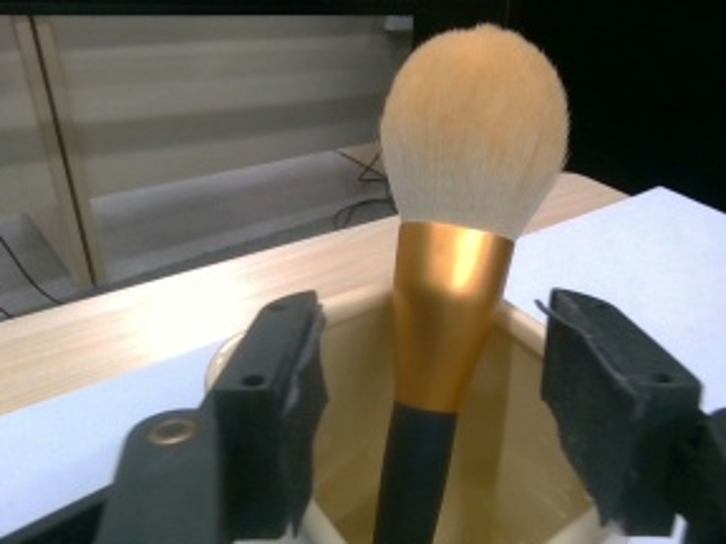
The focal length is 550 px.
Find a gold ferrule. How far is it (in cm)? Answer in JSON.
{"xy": [452, 258], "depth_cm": 13.1}
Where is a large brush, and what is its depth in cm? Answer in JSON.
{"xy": [475, 124], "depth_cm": 12.2}
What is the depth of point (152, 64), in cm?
121.7
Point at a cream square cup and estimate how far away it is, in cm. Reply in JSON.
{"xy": [505, 482], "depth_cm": 16.2}
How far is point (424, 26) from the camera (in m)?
1.175
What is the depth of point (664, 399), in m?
0.070
